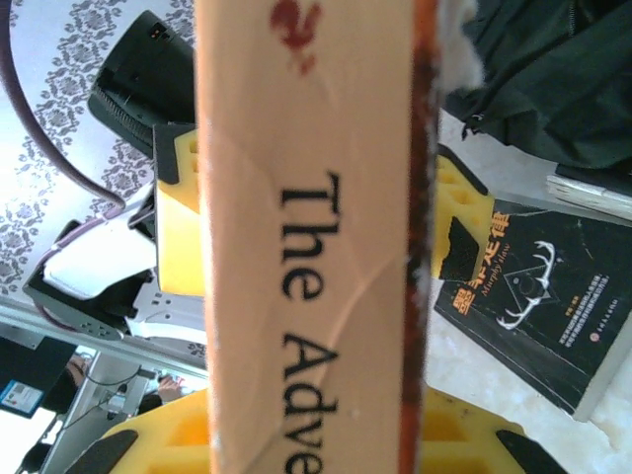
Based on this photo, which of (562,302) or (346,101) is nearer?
(346,101)

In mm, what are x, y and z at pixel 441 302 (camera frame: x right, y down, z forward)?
(151, 74, 465)

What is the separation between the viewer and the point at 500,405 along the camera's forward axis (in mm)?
352

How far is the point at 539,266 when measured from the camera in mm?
351

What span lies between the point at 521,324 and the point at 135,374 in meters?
0.871

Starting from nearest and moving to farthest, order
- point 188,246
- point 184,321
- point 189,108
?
point 188,246
point 189,108
point 184,321

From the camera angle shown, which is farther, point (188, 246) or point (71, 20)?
point (71, 20)

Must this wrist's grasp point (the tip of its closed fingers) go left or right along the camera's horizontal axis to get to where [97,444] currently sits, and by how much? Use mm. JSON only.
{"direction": "left", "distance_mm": 35}

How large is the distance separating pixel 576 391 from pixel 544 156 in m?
0.214

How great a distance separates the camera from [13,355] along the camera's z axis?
2.579 ft

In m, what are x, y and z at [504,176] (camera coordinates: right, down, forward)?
(0.232, -0.080, 0.477)

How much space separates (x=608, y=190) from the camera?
0.314 meters

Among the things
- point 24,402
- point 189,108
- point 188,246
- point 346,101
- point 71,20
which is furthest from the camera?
point 24,402

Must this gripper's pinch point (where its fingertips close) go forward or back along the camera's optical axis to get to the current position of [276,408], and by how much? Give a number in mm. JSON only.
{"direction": "back", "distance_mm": 49}

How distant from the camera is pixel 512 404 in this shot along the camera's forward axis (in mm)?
341

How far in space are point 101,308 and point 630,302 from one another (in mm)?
486

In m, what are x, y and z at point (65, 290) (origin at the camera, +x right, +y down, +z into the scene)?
(-0.258, 0.051, 0.396)

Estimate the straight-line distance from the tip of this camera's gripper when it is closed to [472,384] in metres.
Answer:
0.354

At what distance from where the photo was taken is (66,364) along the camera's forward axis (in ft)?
2.715

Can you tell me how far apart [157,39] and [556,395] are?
365 mm

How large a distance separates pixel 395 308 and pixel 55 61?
2.686ft

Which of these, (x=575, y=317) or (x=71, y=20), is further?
(x=71, y=20)

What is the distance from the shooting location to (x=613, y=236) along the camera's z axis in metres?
0.299

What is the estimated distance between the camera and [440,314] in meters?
0.467

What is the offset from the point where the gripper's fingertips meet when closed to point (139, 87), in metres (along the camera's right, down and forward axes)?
(-0.096, -0.118, 0.115)

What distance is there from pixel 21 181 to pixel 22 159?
0.126 feet

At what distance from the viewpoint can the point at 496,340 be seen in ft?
1.213
